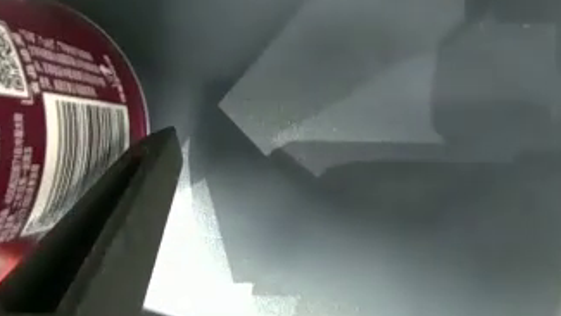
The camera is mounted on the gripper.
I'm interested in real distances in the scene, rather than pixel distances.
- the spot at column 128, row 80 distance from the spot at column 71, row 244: 7.1 centimeters
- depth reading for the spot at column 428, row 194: 14.3 centimeters
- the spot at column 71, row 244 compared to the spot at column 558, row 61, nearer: The spot at column 71, row 244
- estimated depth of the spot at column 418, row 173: 14.4 centimeters
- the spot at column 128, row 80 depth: 15.6 centimeters
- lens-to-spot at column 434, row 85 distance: 14.4 centimeters
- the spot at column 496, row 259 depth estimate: 14.1 centimeters
